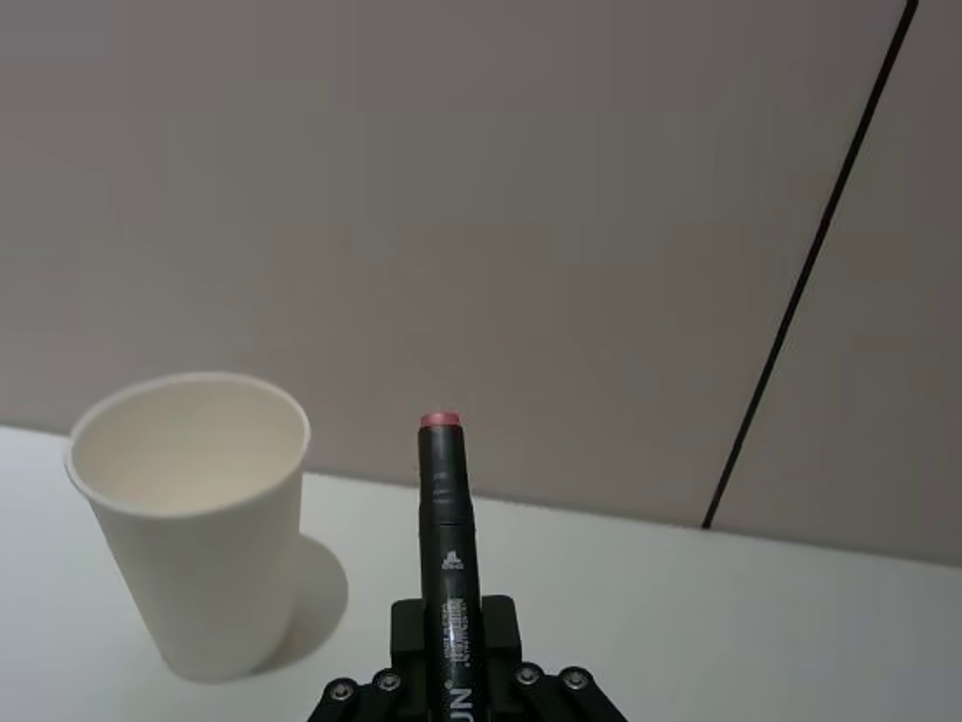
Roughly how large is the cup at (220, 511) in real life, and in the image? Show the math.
Actual span ≈ 12.5 cm
Endpoints: (153, 381), (285, 636)
Span in pixels = √((285 − 153)² + (636 − 381)²) = 287 px
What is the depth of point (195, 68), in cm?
29.4
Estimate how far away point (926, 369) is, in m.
0.313
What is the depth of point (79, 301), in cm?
37.0
